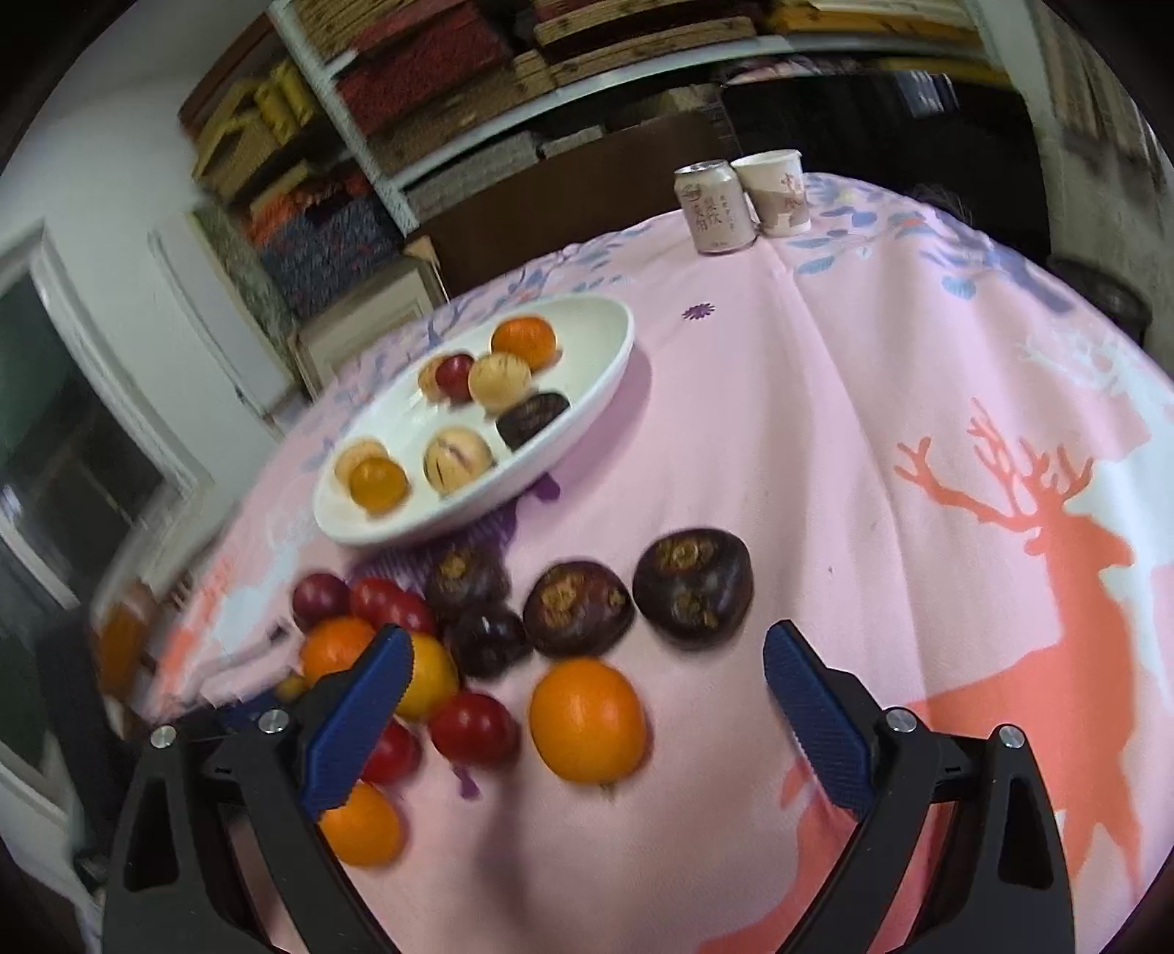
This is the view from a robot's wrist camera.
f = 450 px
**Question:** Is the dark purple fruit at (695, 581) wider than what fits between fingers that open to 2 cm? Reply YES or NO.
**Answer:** YES.

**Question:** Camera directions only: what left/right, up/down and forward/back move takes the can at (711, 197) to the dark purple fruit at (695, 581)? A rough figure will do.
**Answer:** 8 cm left, 31 cm down, 19 cm back.

